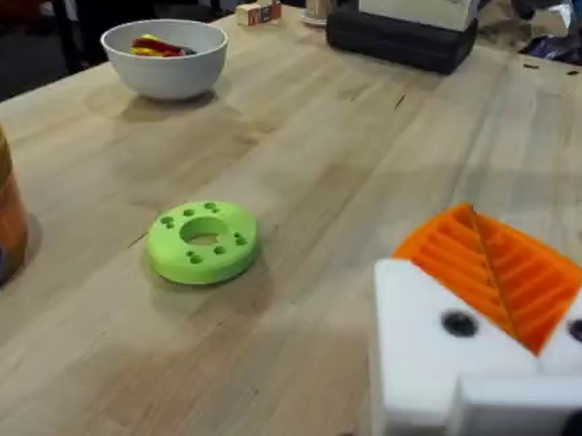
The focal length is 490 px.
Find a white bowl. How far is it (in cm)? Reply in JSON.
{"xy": [165, 78], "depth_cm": 57.8}
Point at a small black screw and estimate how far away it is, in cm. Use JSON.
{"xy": [457, 322], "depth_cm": 12.4}
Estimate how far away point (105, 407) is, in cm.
29.3
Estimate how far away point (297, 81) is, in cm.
72.4
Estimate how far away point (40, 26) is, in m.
3.382
